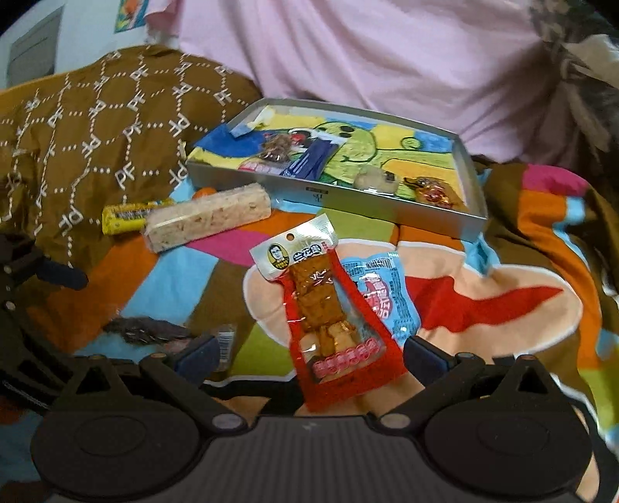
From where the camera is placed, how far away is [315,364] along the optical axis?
213 mm

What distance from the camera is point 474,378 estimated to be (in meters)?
0.071

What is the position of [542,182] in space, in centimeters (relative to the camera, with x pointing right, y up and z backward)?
(28.4, 10.6, -25.4)

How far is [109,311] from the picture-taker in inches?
8.53

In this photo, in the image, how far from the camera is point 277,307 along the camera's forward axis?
24.8cm

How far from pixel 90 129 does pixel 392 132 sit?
485mm

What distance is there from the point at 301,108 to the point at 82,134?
14.66 inches

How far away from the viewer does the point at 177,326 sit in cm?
22.2

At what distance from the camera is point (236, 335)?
22.7cm

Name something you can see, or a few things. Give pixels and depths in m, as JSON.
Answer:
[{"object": "red packet", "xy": [333, 329], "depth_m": 0.227}]

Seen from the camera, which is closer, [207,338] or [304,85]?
[207,338]

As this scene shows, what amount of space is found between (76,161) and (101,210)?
114 mm

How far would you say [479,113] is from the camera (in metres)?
0.383

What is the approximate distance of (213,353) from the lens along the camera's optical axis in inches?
4.55

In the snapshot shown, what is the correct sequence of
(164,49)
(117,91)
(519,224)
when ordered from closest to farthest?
(519,224), (117,91), (164,49)

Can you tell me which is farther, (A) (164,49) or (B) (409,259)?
(A) (164,49)

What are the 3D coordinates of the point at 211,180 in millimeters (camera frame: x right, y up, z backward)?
(-118, 105, -317)

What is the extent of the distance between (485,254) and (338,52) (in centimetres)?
41.2
